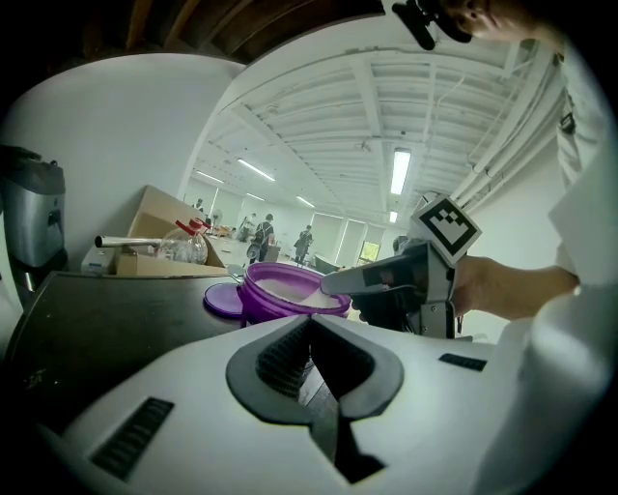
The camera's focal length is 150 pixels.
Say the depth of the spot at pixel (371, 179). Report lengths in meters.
2.831 m
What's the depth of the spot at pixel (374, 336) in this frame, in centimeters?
7.1 cm
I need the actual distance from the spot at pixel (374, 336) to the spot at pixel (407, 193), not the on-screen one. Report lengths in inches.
127.2 in
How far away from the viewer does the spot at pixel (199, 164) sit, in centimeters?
379.2 cm
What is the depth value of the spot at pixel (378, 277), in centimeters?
14.1 cm
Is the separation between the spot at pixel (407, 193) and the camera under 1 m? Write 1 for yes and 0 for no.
0
